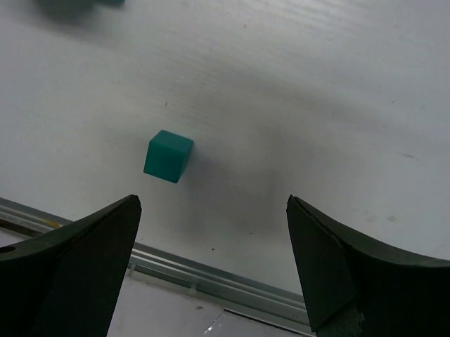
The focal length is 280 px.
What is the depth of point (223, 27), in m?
0.17
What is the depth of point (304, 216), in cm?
12.2
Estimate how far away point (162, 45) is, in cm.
17.5
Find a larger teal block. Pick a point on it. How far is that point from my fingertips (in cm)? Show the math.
Where the fingertips would meet: pixel (213, 203), depth ≈ 14.9 cm
Larger teal block: pixel (169, 149), depth ≈ 18.1 cm
Forward = object depth - fingertip depth = 18.1 - 14.9 = 3.2 cm
Right of the fingertips ≈ -3.0 cm
Down from the fingertips ≈ -3.2 cm
Straight-line distance = √(forward² + right² + down²) = √(3.2² + (-3.0)² + (-3.2)²) = 5.4 cm
